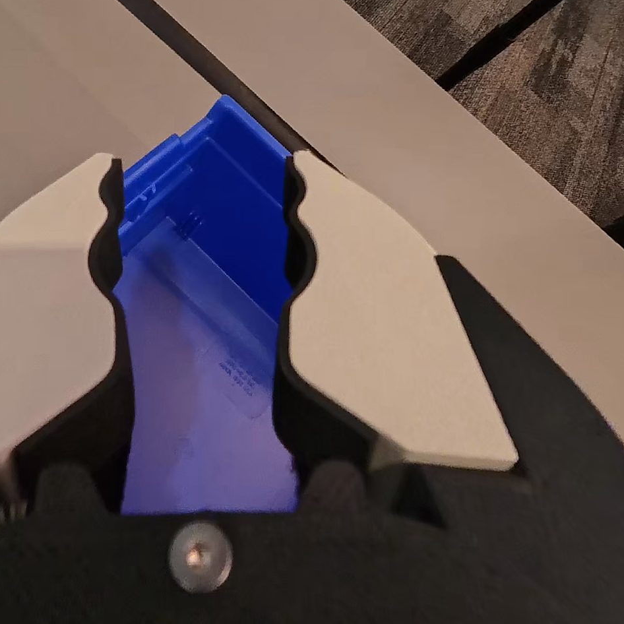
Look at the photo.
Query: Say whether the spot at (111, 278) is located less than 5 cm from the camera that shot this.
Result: no
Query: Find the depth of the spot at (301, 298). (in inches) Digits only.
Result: 3.5
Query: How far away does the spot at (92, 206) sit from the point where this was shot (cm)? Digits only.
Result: 9.7
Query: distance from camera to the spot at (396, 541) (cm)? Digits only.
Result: 6.0
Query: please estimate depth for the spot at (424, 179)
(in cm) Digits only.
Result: 42.4
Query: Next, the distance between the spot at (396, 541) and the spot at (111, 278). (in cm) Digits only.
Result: 6.7
